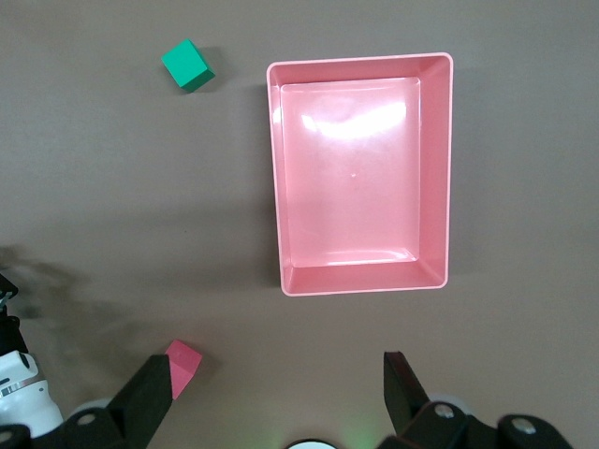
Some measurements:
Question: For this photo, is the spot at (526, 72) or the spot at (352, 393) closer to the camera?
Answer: The spot at (526, 72).

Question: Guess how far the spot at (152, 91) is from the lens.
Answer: Approx. 22.1 inches.

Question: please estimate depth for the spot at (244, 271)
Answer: Approx. 24.6 inches.

